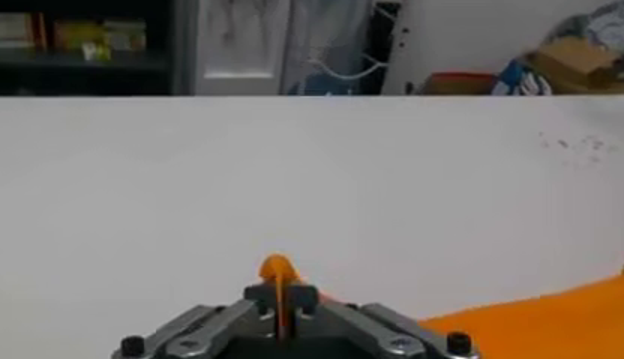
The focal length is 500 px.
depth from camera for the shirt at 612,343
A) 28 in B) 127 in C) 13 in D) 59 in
C

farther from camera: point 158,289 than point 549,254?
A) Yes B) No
B

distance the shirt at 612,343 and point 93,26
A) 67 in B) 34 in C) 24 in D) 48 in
A

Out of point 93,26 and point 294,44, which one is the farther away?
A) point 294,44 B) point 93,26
A

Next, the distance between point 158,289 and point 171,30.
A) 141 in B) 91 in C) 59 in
C

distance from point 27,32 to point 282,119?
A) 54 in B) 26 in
A

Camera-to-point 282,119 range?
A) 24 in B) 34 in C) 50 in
A

